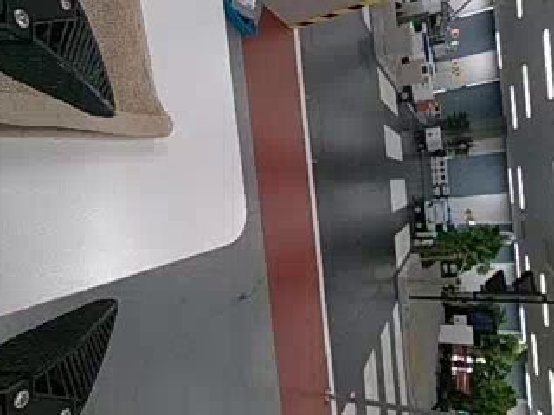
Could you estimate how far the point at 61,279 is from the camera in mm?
225

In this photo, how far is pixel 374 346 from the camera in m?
4.465

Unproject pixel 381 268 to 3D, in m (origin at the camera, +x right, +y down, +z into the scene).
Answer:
(1.431, 0.843, 5.216)

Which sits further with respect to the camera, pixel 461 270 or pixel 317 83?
pixel 461 270

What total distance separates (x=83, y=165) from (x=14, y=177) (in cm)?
4.6

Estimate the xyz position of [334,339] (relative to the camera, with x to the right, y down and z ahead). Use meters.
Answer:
(0.484, 1.114, 3.182)

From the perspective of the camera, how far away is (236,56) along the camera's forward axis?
2044 mm

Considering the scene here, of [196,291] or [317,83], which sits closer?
[196,291]

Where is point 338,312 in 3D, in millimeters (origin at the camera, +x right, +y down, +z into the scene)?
(539, 925, 3345)

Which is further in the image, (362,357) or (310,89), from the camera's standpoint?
(362,357)

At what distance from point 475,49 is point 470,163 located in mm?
3866

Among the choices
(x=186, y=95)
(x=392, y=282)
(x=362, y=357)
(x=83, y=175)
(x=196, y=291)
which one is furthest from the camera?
(x=392, y=282)

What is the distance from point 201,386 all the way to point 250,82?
5.254 ft

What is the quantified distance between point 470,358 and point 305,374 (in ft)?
34.526

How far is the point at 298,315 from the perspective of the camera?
2542 mm

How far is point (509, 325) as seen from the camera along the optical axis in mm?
12526

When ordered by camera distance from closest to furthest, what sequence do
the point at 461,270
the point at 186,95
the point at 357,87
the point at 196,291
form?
the point at 186,95 → the point at 196,291 → the point at 357,87 → the point at 461,270

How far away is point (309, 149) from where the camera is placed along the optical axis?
117.08 inches

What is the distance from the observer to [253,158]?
2131 mm

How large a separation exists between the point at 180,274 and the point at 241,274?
0.470m

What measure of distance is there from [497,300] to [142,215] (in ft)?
20.991

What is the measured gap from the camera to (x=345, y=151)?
400.5 cm

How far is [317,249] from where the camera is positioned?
2.980 m
